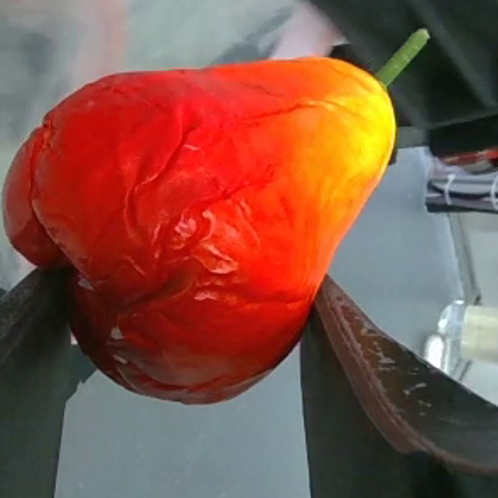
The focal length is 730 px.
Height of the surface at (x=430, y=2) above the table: 0.290 metres
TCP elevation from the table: 0.270 metres
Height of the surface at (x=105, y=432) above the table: 0.000 metres
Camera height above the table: 0.369 metres
